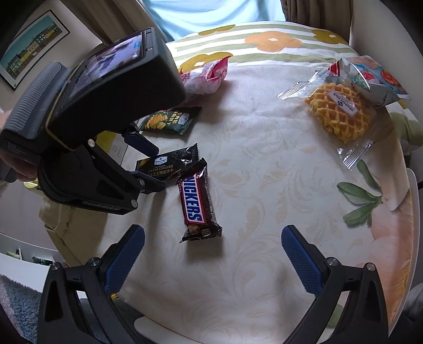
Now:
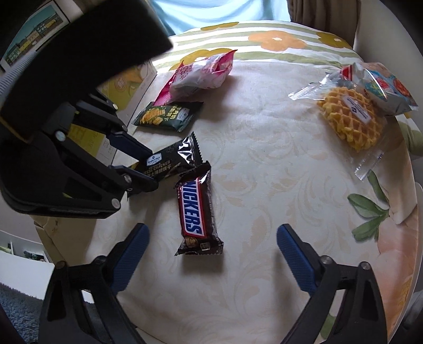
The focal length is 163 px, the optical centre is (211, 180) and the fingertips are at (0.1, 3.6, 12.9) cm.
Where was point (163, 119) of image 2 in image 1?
[166, 123]
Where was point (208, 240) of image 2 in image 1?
[208, 227]
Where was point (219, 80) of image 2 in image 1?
[214, 86]
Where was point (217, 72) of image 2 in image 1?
[212, 79]
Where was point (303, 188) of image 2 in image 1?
[293, 178]
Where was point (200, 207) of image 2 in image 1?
[199, 198]
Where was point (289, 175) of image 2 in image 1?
[279, 168]
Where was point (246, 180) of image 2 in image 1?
[240, 174]
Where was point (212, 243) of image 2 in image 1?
[212, 228]
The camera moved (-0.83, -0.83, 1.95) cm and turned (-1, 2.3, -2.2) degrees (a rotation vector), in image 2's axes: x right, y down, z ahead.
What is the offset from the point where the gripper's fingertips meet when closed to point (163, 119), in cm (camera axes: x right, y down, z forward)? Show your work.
Match in image 1: (166, 123)
Lens distortion: small
Corrected for the turn = (166, 123) rotated by (1, -2.3, 2.2) degrees = (161, 117)
Parallax in x = 161 - 163 = -2 px, too small to triangulate
Depth ~ 19.3 cm
Right of the camera ~ -6.2 cm
Down from the camera ~ -8.0 cm
Offset = (right, down, depth) - fingertips = (-6.2, -8.0, 19.3) - (0.1, 3.6, 12.9) = (-6.3, -11.6, 6.4) cm
Between the fingers? no
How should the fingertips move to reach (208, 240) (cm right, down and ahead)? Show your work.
Match in image 1: (208, 227)
Lens distortion: too large to triangulate
Depth ~ 12.4 cm
Right of the camera ~ -0.2 cm
Down from the camera ~ 4.8 cm
Offset = (right, down, depth) - fingertips = (-0.2, 4.8, 12.4) - (0.1, 3.6, 12.9) = (-0.3, 1.2, -0.5) cm
Between the fingers? yes
